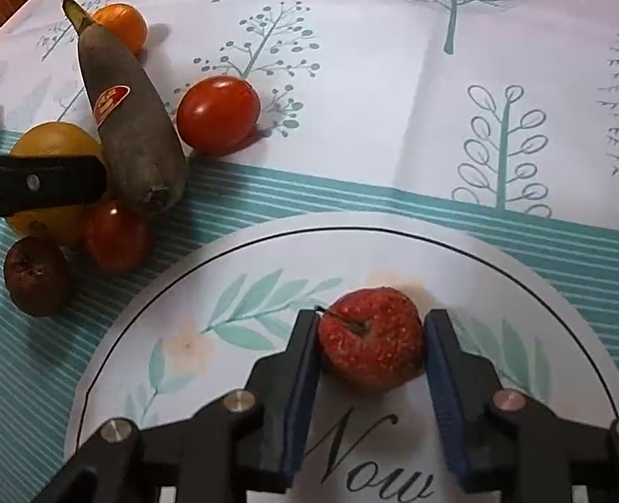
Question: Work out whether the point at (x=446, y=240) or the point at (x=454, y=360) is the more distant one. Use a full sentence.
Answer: Looking at the point at (x=446, y=240) and the point at (x=454, y=360), the one further back is the point at (x=446, y=240).

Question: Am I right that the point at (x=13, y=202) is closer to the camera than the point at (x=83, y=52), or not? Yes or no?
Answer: Yes.

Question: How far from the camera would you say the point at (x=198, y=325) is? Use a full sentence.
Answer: The camera is separated from the point at (x=198, y=325) by 5.7 inches.

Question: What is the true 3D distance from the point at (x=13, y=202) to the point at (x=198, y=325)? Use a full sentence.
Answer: In the real scene, the point at (x=13, y=202) and the point at (x=198, y=325) are separated by 3.1 inches, point to point.

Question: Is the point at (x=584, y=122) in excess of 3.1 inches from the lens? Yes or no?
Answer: Yes.

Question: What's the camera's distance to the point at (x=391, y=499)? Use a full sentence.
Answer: The distance between the lens and the point at (x=391, y=499) is 4.2 inches.

